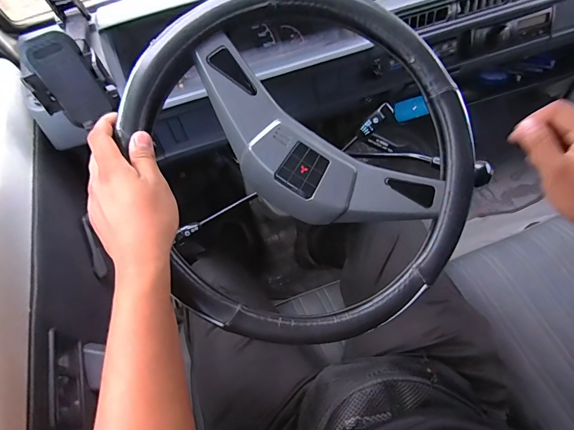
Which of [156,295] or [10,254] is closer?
[156,295]

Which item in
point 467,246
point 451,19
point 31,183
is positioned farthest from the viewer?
point 467,246

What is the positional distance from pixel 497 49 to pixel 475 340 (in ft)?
1.77

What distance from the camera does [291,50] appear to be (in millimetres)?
569

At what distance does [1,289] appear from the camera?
1.216 feet

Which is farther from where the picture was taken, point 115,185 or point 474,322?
point 474,322

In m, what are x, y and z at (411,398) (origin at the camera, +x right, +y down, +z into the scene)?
(0.143, 0.209, 0.384)

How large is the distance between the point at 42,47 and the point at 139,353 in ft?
1.25

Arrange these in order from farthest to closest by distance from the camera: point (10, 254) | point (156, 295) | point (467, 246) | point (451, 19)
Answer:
point (467, 246) > point (451, 19) > point (10, 254) > point (156, 295)

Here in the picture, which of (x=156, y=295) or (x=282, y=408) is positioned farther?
(x=282, y=408)

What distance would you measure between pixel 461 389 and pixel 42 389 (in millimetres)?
472

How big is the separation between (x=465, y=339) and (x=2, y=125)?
678mm

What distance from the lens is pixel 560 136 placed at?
33.2cm

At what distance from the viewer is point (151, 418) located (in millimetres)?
282

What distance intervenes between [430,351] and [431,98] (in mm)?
332

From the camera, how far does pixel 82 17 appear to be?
57.3 cm

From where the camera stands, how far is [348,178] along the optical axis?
421 millimetres

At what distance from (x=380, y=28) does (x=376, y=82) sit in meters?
0.26

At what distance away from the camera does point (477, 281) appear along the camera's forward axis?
0.60 metres

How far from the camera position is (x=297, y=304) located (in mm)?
649

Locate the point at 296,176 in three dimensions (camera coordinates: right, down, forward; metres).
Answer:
(0.013, -0.044, 0.419)

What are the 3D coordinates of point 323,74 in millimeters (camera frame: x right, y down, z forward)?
(62, -231, 595)

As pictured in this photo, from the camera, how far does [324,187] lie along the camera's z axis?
420 mm
